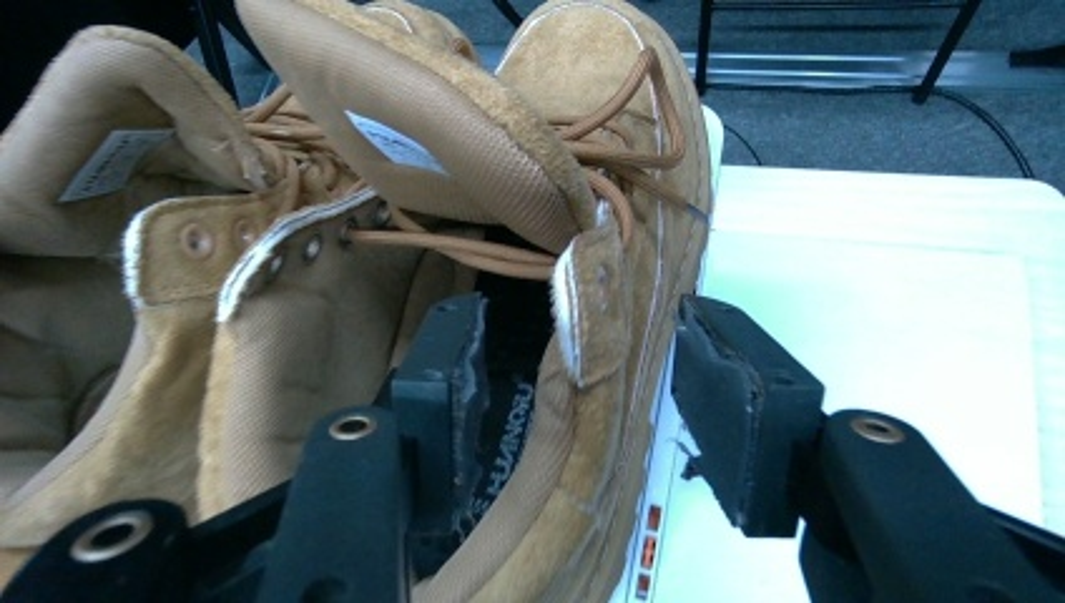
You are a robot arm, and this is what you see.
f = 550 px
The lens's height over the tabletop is 40.9 centimetres.
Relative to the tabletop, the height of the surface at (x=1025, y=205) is 0.0 centimetres.
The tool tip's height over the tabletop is 30.2 centimetres.
